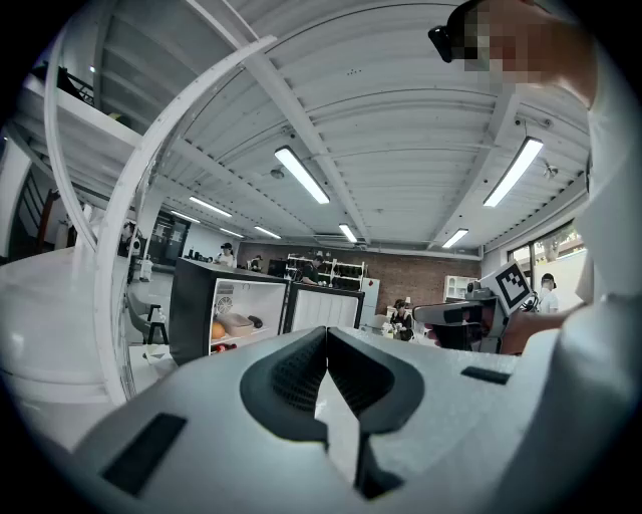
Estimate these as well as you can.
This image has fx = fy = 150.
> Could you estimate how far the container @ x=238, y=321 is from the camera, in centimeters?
57.2 centimeters
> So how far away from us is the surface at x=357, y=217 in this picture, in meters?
3.398 meters
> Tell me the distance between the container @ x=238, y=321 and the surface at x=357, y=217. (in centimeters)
326.7 centimeters
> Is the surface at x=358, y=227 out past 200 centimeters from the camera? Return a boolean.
true
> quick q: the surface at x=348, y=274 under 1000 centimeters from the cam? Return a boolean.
true
